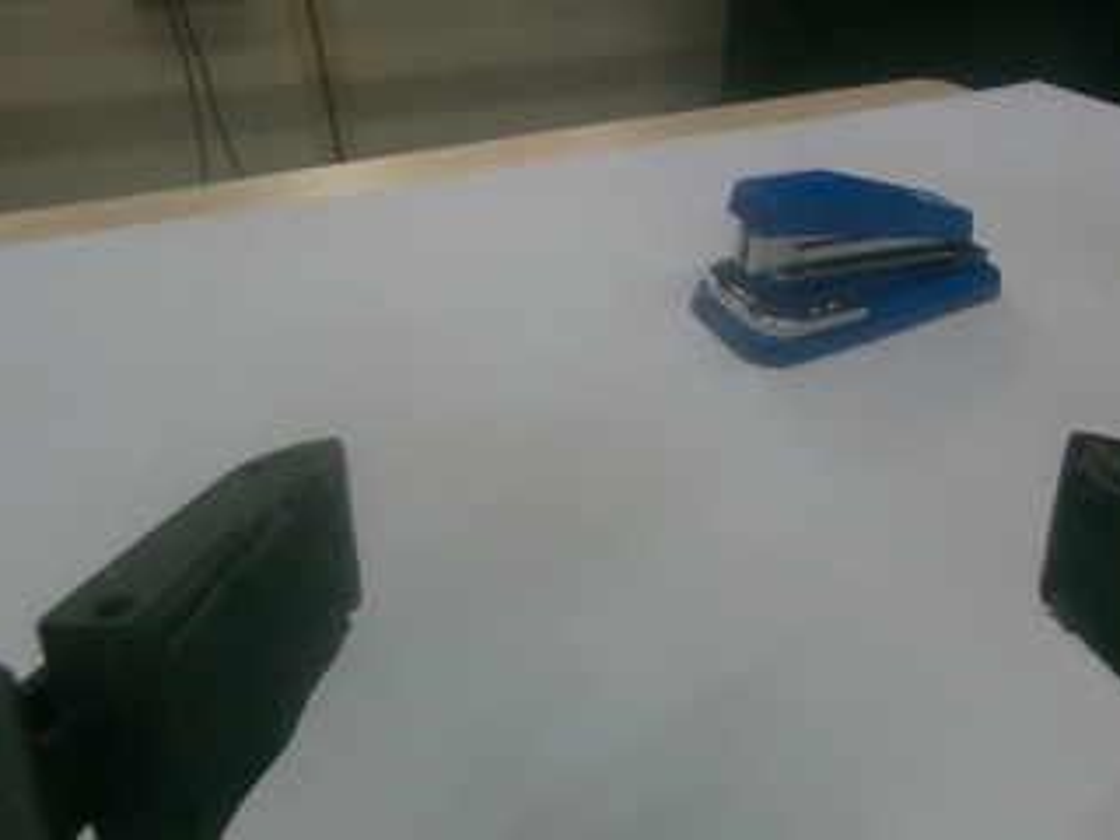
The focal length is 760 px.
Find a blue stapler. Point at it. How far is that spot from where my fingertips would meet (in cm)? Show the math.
Where the fingertips would meet: at (688, 471), depth ≈ 11.4 cm
Blue stapler: at (855, 260), depth ≈ 29.5 cm
Ahead = object depth − fingertip depth = 29.5 − 11.4 = 18.1 cm
Right of the fingertips ≈ 8.1 cm
Down from the fingertips ≈ -7.0 cm
Distance = √(ahead² + right² + down²) = √(18.1² + 8.1² + (-7.0)²) = 21.0 cm
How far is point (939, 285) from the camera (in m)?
0.314
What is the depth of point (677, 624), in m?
0.192
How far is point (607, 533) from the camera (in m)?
0.214
